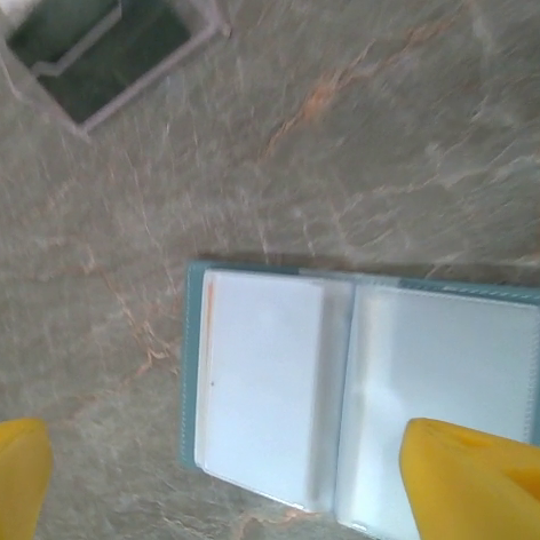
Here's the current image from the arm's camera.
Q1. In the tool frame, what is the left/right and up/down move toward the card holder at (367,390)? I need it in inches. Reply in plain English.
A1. To line the gripper up with the card holder at (367,390) in its own frame, it should move 2.2 inches right and 1.7 inches down.

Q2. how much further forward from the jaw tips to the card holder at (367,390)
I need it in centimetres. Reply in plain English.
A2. Depth-wise, along the approach, the card holder at (367,390) lies in front of the fingers by 6.6 centimetres.

